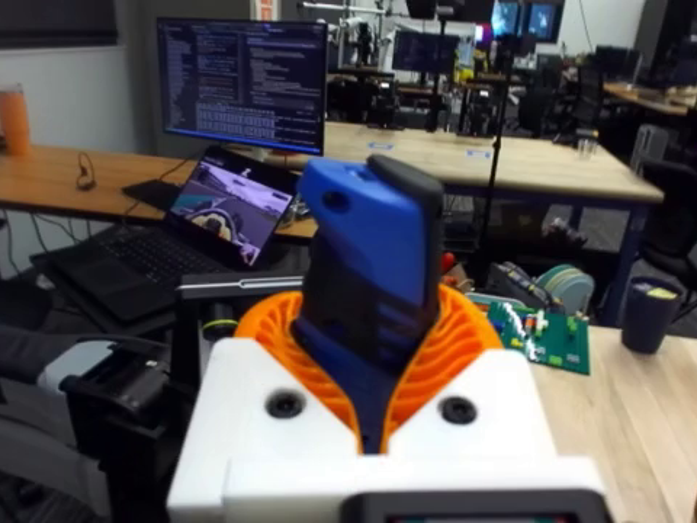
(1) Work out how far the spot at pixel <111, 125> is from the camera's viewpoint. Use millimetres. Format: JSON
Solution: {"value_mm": 3278}
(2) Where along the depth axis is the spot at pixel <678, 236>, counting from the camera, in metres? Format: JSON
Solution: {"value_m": 2.263}
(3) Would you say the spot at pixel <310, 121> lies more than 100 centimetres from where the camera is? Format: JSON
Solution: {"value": true}
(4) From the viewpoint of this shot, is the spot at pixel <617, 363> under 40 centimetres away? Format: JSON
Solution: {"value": false}
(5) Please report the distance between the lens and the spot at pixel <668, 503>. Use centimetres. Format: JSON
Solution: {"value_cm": 54.7}
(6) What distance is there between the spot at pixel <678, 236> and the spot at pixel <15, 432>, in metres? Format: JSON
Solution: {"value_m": 2.505}
